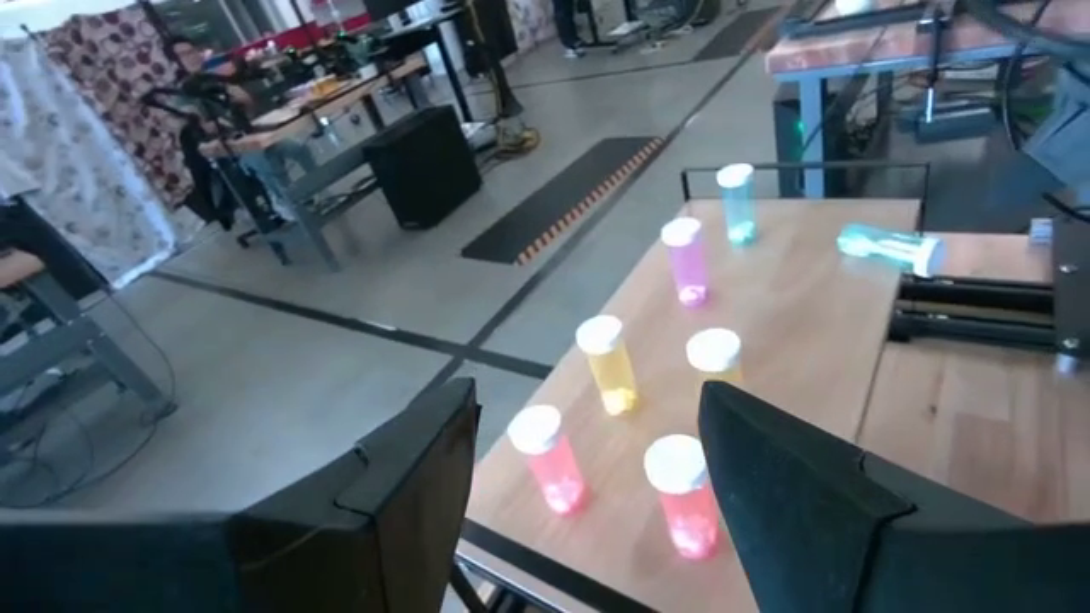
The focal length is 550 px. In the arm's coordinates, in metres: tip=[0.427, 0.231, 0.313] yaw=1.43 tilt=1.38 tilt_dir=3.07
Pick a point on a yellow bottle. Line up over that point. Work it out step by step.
Yellow bottle: pixel (600, 339)
Going straight down, the gripper lands: below the image
Gap right in the image ≈ -0.014 m
Gap up in the image ≈ 0.177 m
Image right, in the arm's axes = (cos(yaw), sin(yaw)) = (cos(1.43), sin(1.43)) = (0.140, 0.990)
Image up, in the arm's axes = (-sin(yaw), cos(yaw)) = (-0.990, 0.140)
Move = gap right · image right + gap up · image up = -0.014 · (0.140, 0.990) + 0.177 · (-0.990, 0.140) = (-0.177, 0.011) m
Target = tip + move = (0.427, 0.231) + (-0.177, 0.011) = (0.250, 0.242) m
Distance to move = √((-0.177)² + 0.011²) = 0.177 m
Lined up before the move (within 0.02 m)? 0.177 ≥ 0.02, so no
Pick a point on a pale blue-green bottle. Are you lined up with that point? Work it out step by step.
Pale blue-green bottle: pixel (913, 252)
Going straight down, the gripper lands: below the image
Gap right in the image ≈ 0.200 m
Gap up in the image ≈ 0.257 m
Image right, in the arm's axes = (cos(yaw), sin(yaw)) = (cos(1.43), sin(1.43)) = (0.140, 0.990)
Image up, in the arm's axes = (-sin(yaw), cos(yaw)) = (-0.990, 0.140)
Move = gap right · image right + gap up · image up = 0.200 · (0.140, 0.990) + 0.257 · (-0.990, 0.140) = (-0.226, 0.234) m
Target = tip + move = (0.427, 0.231) + (-0.226, 0.234) = (0.201, 0.465) m
Distance to move = √((-0.226)² + 0.234²) = 0.325 m
Lined up (within 0.02 m)? 0.325 ≥ 0.02, so no
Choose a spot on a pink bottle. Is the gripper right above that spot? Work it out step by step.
Pink bottle: pixel (535, 435)
Going straight down, the gripper lands: below the image
Gap right in the image ≈ -0.052 m
Gap up in the image ≈ 0.114 m
Image right, in the arm's axes = (cos(yaw), sin(yaw)) = (cos(1.43), sin(1.43)) = (0.140, 0.990)
Image up, in the arm's axes = (-sin(yaw), cos(yaw)) = (-0.990, 0.140)
Move = gap right · image right + gap up · image up = -0.052 · (0.140, 0.990) + 0.114 · (-0.990, 0.140) = (-0.120, -0.036) m
Target = tip + move = (0.427, 0.231) + (-0.120, -0.036) = (0.307, 0.195) m
Distance to move = √((-0.120)² + (-0.036)²) = 0.125 m
Lined up (within 0.02 m)? 0.125 ≥ 0.02, so no
